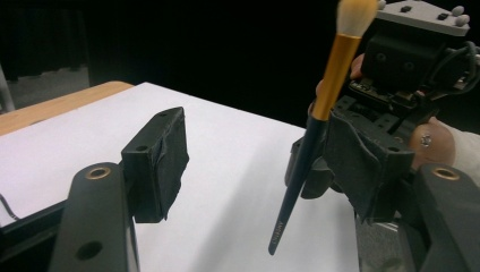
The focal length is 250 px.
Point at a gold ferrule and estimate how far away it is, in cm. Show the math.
Position in the image: (345, 42)
Endpoints: (320, 119), (348, 36)
Apparent span = √((348 - 320)² + (119 - 36)²) = 88 px
Real span ≈ 3.2 cm
Depth = focal length · real span / apparent span = 250 · 3.2 / 88 = 9.1 cm
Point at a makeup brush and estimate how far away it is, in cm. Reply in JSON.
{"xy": [356, 10], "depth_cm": 8.1}
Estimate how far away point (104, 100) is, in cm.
49.7
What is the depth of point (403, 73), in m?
0.168
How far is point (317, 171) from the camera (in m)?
0.125
